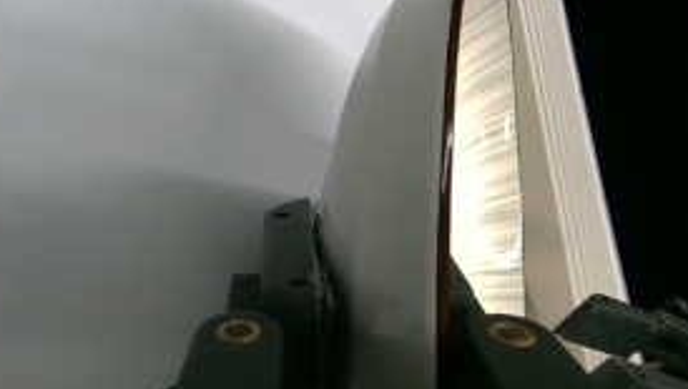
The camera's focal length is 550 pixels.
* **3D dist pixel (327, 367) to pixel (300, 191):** 15 cm
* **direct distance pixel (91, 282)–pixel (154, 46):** 9 cm
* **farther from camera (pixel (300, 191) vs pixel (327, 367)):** pixel (300, 191)
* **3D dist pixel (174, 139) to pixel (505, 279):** 14 cm
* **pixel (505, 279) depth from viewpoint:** 23 cm
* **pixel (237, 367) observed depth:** 6 cm
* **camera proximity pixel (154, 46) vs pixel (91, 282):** pixel (91, 282)
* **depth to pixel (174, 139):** 19 cm
